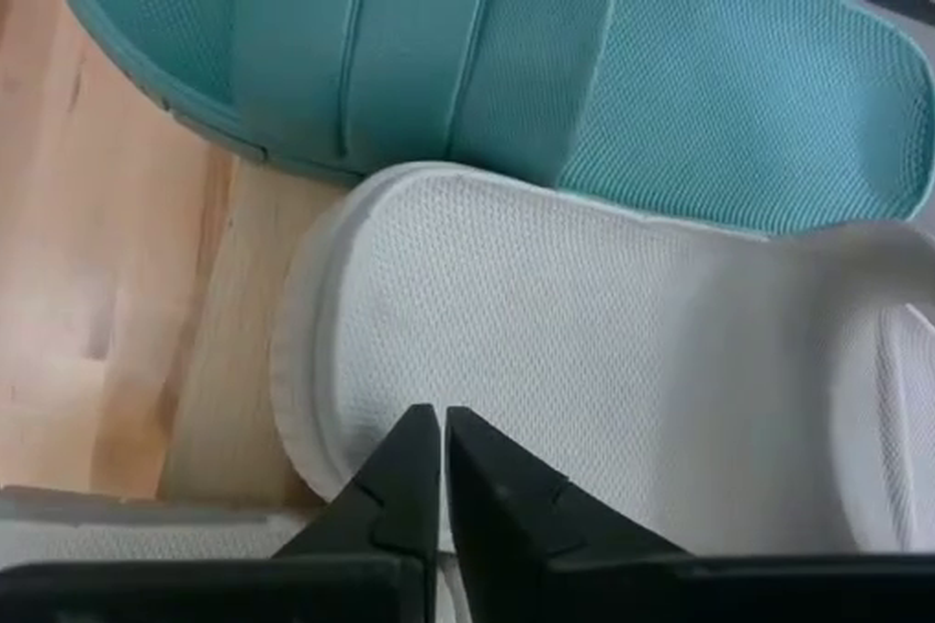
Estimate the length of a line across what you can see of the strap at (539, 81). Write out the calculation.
True size ~ 2.7 cm
Edges: (473, 64), (588, 95)
Size in the image = sqrt((588 - 473)**2 + (95 - 64)**2) = 119 px
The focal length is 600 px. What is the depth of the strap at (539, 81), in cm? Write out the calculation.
Distance = focal length * true size / size in the image = 600 * 2.7 / 119 = 13.6 cm
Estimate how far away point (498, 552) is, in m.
0.07
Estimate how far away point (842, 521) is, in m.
0.15
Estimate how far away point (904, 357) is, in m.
0.16
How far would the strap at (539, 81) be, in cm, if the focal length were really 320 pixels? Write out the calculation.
Distance = focal length * true size / size in the image = 320 * 2.7 / 119 = 7.3 cm
